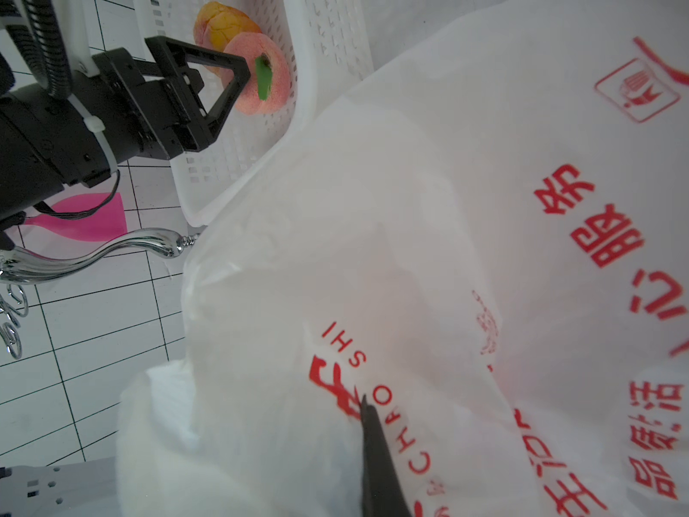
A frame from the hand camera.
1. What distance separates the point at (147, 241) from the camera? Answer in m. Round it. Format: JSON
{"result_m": 0.54}
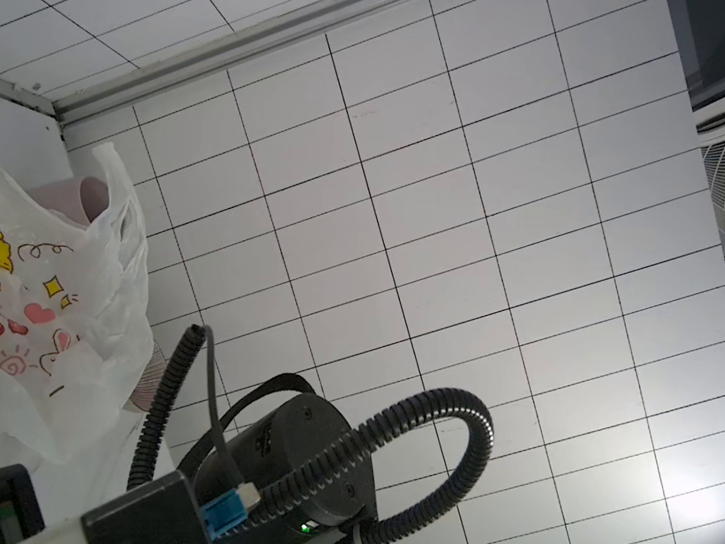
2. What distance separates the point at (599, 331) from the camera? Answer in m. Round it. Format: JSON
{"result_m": 0.74}
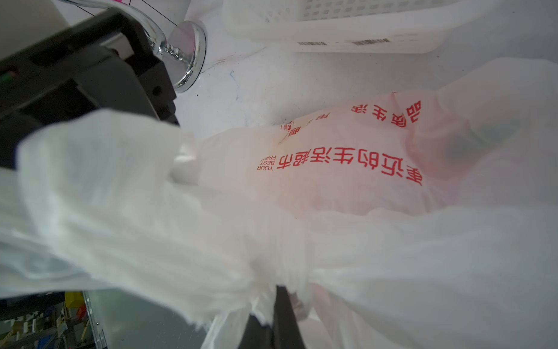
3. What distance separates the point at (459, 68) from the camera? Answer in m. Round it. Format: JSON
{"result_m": 0.21}
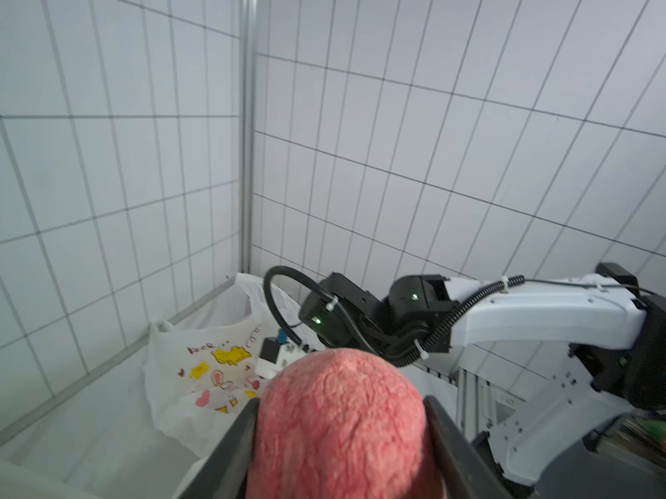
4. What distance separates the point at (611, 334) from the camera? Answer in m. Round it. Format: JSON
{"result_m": 0.28}
